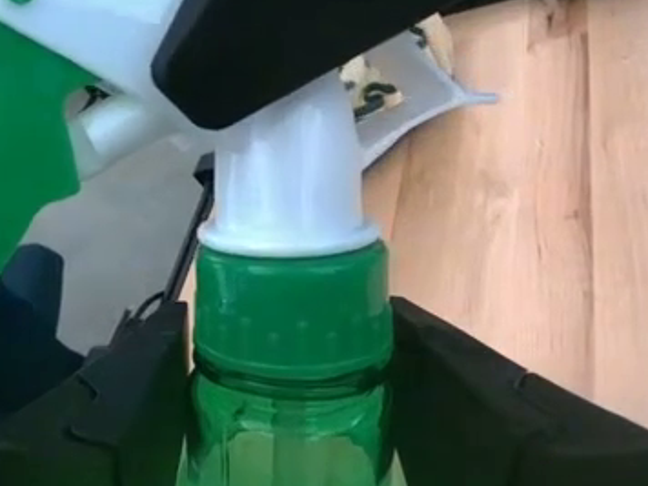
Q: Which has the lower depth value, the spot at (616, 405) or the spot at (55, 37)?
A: the spot at (55, 37)
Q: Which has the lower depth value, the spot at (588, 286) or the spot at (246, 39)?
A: the spot at (246, 39)
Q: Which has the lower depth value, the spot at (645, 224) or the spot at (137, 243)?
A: the spot at (645, 224)
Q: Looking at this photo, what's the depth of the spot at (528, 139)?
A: 19.3 inches
